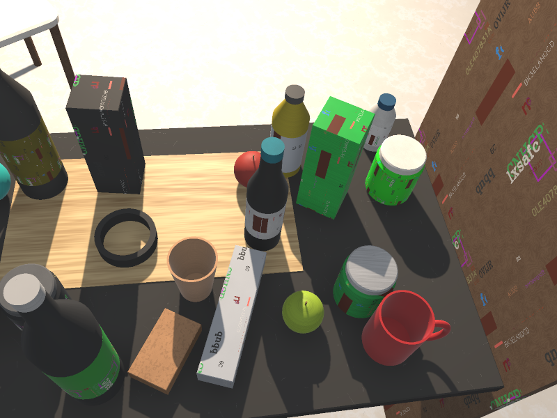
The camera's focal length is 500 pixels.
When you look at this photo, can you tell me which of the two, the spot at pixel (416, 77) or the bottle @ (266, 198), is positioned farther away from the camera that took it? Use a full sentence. Depth comparison of the spot at pixel (416, 77) and the bottle @ (266, 198): the farther is the spot at pixel (416, 77).
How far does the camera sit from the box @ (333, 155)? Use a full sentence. The range from the camera to the box @ (333, 155) is 74cm.
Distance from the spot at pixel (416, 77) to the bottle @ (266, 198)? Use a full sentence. The spot at pixel (416, 77) lies at a distance from the bottle @ (266, 198) of about 168cm.
